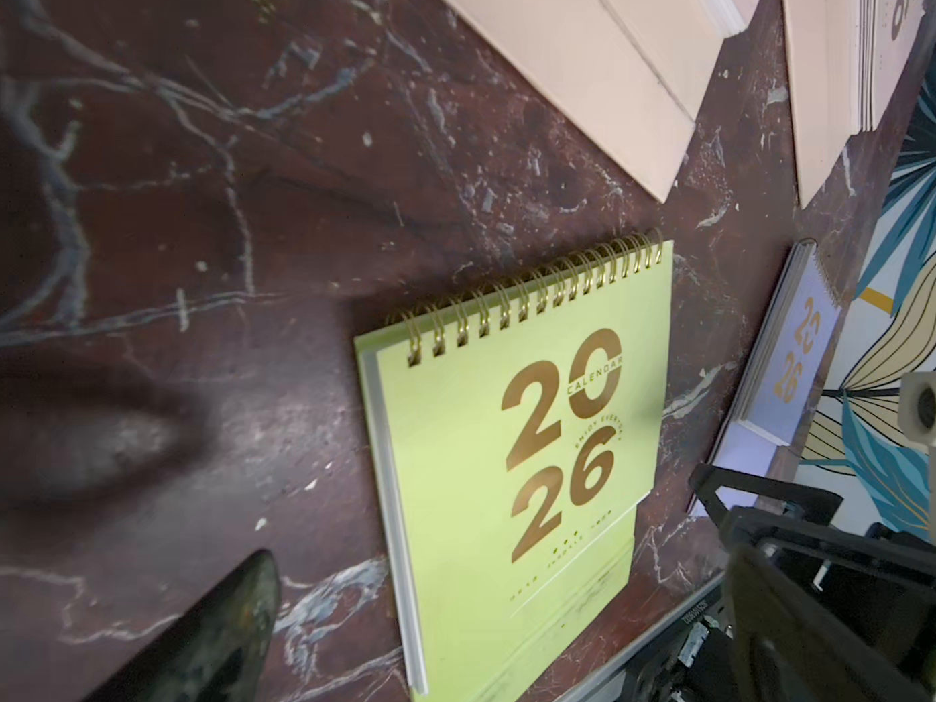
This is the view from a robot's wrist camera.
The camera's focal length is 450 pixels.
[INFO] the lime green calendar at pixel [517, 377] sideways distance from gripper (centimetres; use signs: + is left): -0.6
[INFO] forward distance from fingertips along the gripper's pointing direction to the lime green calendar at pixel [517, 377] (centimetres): 6.8
